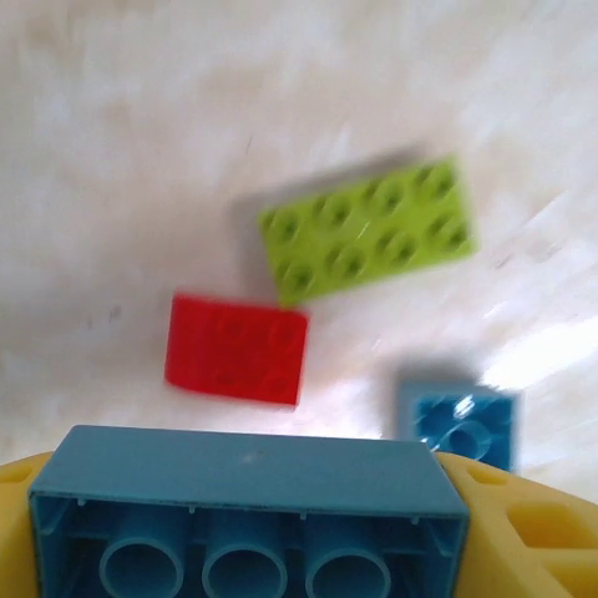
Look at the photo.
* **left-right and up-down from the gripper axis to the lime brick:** Right by 3.3 centimeters; up by 2.4 centimeters.
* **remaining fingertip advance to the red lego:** 6.5 centimeters.
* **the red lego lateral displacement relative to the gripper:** Left by 0.5 centimeters.
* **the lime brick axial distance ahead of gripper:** 7.8 centimeters.
